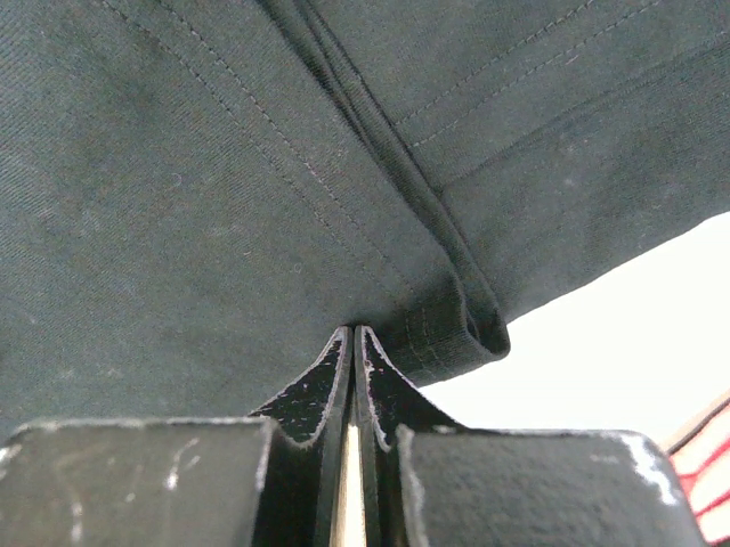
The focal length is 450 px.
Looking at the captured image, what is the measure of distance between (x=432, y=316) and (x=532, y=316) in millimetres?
36

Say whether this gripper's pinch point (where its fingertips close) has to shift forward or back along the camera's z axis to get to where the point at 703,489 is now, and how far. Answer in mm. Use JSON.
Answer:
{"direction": "forward", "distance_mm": 21}

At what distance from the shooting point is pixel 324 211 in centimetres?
12.0

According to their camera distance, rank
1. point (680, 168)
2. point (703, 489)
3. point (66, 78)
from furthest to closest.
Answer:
point (703, 489)
point (680, 168)
point (66, 78)

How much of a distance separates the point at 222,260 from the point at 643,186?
117mm

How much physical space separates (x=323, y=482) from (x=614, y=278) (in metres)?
0.129

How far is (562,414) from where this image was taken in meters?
0.172

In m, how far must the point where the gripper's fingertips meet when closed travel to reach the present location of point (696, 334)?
0.121

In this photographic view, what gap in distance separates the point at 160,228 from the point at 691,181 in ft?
0.470

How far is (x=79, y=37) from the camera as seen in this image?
3.49 inches

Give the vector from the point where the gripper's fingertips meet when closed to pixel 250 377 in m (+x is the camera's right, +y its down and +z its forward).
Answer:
(-0.035, 0.014, 0.002)

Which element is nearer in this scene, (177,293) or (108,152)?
(108,152)

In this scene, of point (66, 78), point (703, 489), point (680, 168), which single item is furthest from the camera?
point (703, 489)

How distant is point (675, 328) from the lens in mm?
154

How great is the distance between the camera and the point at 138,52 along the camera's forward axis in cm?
9.4

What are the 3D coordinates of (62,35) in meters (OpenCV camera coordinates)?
(-0.060, -0.048, 0.088)

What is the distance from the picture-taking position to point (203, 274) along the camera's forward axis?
5.10 inches

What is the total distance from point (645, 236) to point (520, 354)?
5.6 centimetres

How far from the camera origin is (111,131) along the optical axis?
104mm

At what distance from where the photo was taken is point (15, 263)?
0.123 meters

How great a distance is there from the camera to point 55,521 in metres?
0.029

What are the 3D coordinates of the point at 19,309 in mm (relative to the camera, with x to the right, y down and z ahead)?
(-103, 10, 132)

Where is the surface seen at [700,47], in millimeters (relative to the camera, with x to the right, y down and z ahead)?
(78, -54, 103)

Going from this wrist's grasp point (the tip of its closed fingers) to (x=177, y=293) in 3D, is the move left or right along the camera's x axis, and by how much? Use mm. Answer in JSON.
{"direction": "left", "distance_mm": 52}

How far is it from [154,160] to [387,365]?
0.254 ft

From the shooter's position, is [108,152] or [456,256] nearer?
[108,152]
